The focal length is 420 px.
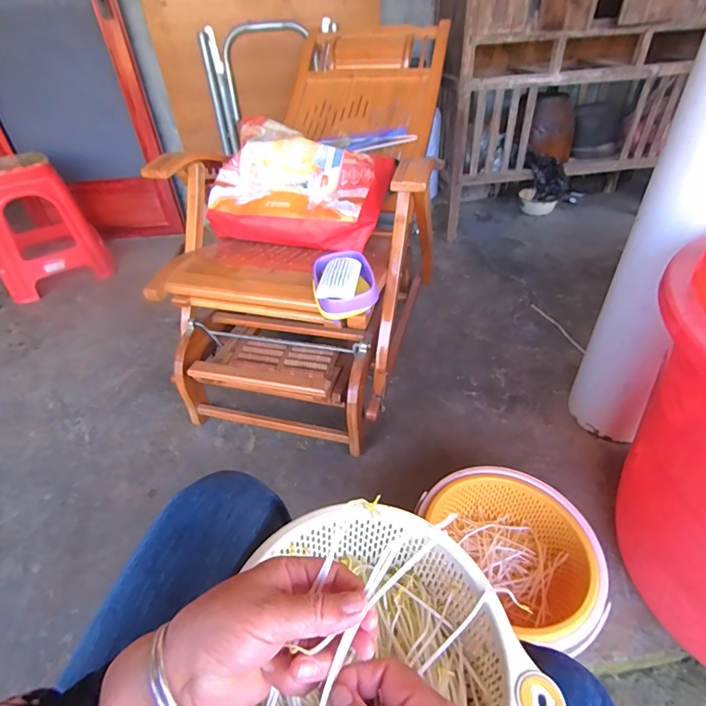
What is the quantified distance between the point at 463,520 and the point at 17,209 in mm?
2389

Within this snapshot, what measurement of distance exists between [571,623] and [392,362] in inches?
25.78

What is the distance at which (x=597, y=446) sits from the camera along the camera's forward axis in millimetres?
1034

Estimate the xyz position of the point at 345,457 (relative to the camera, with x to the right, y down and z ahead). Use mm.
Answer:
(-19, 253, 1011)

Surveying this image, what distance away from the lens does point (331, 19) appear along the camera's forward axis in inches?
63.29

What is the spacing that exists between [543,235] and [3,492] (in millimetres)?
2131

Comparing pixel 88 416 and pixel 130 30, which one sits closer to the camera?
pixel 88 416

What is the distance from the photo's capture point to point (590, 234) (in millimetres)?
1854

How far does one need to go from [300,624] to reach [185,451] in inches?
35.96

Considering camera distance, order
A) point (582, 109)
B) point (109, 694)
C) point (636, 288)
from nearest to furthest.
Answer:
1. point (109, 694)
2. point (636, 288)
3. point (582, 109)

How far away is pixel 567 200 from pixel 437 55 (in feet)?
4.17

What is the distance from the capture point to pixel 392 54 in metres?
1.35

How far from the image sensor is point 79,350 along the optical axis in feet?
4.86

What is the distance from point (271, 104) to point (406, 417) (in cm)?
148.2

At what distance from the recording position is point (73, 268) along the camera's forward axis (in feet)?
5.79

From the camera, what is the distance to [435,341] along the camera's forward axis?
54.58 inches

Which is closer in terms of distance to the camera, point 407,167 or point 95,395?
point 407,167

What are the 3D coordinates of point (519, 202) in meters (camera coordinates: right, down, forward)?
(0.865, -0.782, 2.162)

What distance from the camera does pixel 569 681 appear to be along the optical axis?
37.0 centimetres

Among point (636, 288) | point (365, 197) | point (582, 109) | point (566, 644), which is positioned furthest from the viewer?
point (582, 109)

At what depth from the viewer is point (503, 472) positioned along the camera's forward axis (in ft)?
2.41

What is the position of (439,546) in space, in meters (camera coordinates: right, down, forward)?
(0.090, 0.201, 0.433)

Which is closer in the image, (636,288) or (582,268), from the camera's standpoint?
(636,288)
